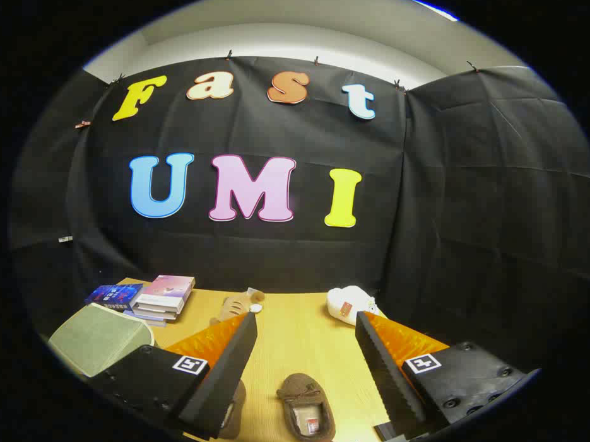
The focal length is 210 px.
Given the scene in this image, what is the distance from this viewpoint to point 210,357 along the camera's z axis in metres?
0.073

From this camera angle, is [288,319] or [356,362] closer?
[356,362]

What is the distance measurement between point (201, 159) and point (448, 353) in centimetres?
95.0

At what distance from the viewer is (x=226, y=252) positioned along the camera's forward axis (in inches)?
34.02

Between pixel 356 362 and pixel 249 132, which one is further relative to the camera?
pixel 249 132

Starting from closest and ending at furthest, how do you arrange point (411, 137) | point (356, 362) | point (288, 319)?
point (356, 362) < point (288, 319) < point (411, 137)

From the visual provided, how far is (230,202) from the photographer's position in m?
0.840

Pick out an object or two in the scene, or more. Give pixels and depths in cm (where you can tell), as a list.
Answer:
- white plush toy (350, 304): 54.1 cm
- storage box (97, 336)
- bench (298, 336): 52.9 cm
- tan plush toy (238, 303): 61.4 cm

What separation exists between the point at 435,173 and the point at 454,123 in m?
0.338

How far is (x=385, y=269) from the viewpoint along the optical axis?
1028mm

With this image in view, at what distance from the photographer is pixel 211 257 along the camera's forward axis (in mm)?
856

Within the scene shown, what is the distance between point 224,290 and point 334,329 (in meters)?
0.557

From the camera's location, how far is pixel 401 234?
38.08 inches

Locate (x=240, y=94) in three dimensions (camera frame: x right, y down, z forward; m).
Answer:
(-0.267, -0.683, 0.780)

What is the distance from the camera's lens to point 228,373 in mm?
69

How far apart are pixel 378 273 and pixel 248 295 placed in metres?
0.705

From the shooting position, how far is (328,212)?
92.4 cm

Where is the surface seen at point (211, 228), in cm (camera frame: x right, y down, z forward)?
(-36.2, 3.4, 84.0)
